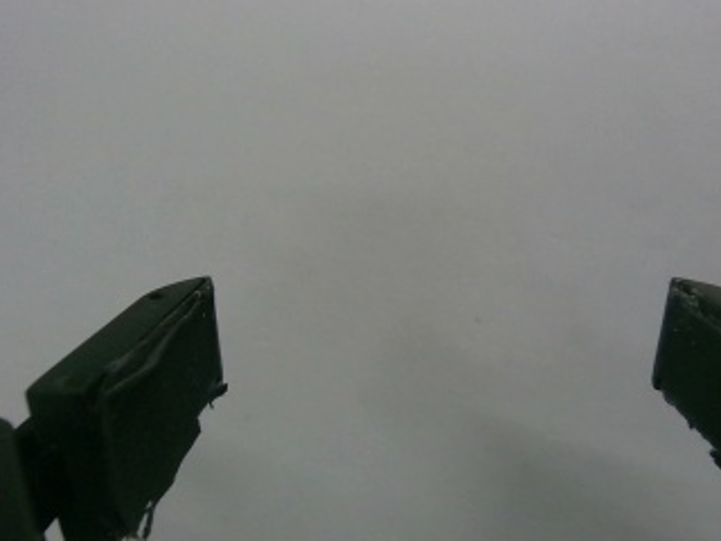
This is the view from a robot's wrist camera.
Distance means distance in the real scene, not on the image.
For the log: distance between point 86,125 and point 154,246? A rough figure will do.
86 mm
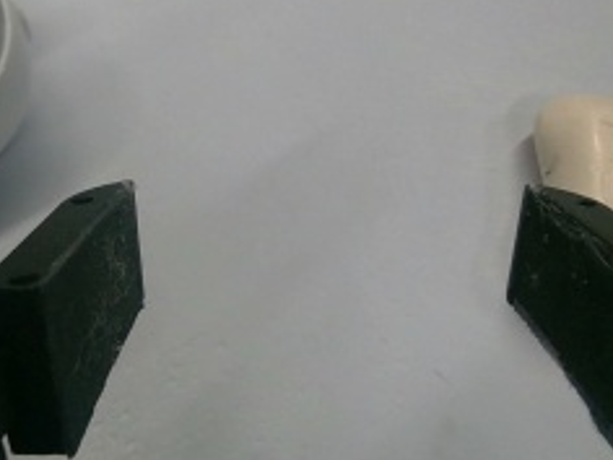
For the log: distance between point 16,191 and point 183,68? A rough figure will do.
80 mm
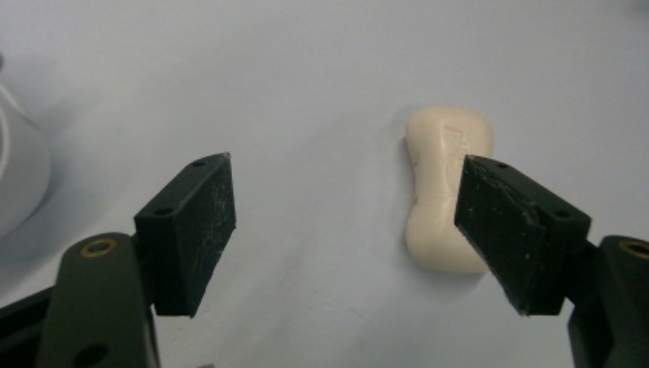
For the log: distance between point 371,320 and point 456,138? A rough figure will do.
106 mm
